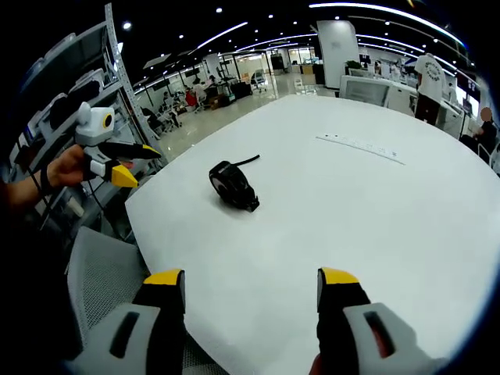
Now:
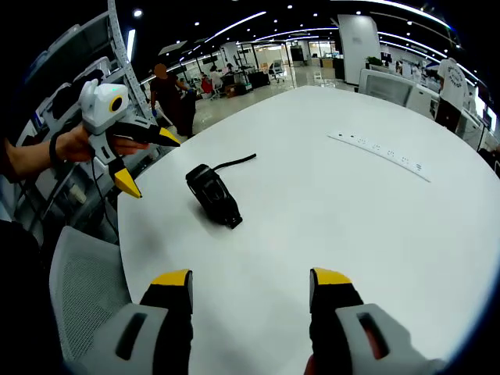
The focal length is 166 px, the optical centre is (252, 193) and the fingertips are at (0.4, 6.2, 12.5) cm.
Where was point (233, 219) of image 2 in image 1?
[252, 203]
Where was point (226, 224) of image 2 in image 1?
[247, 208]
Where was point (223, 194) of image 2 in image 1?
[244, 184]
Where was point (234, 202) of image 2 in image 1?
[252, 190]
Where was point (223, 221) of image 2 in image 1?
[244, 206]
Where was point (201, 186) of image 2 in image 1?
[227, 177]
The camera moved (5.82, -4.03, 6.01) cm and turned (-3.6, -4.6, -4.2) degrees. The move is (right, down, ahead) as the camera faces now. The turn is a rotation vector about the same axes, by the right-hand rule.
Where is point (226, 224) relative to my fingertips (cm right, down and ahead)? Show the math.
Same point in image 1: (247, 208)
Lens distortion: small
With the camera's turn undone = (247, 208) rotated by (3.6, 4.6, 4.2) degrees = (260, 198)
Disparity in x = 260 − 226 = 34 px
Pixels from centre = 260 − 252 = 8 px
Depth = (focal length × move right − pixels from centre × move ahead) / disparity = (166 × 5.82 − 8 × 6.01) / 34 = (966.12 − 48.08) / 34 = 918.04 / 34 = 27.0 cm
Right of the camera ≈ -4.3 cm
Down from the camera ≈ 5.2 cm
From the fingertips = (right, down, depth) − fingertips = (-4.3, 5.2, 27.0) − (0.4, 6.2, 12.5) = (-4.7, -1.0, 14.5) cm
If I closed now, would that point be between the fingertips? no
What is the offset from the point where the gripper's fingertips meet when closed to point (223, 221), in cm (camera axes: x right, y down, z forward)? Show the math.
Same point in image 1: (244, 206)
Lens distortion: small
With the camera's turn undone = (244, 206) rotated by (3.6, 4.6, 4.2) degrees = (257, 195)
Disparity in x = 257 − 223 = 34 px
Pixels from centre = 257 − 252 = 5 px
Depth = (focal length × move right − pixels from centre × move ahead) / disparity = (166 × 5.82 − 5 × 6.01) / 34 = (966.12 − 30.05) / 34 = 936.07 / 34 = 27.5 cm
Right of the camera ≈ -5.0 cm
Down from the camera ≈ 4.7 cm
From the fingertips = (right, down, depth) − fingertips = (-5.0, 4.7, 27.5) − (0.4, 6.2, 12.5) = (-5.4, -1.5, 15.0) cm
If I closed now, would that point be between the fingertips? no
